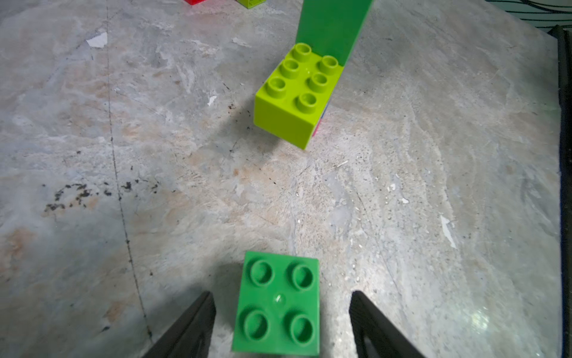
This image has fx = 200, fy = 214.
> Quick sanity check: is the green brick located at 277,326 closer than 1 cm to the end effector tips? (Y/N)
N
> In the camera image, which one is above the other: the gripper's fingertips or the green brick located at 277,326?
the gripper's fingertips
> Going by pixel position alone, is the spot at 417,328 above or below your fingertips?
below
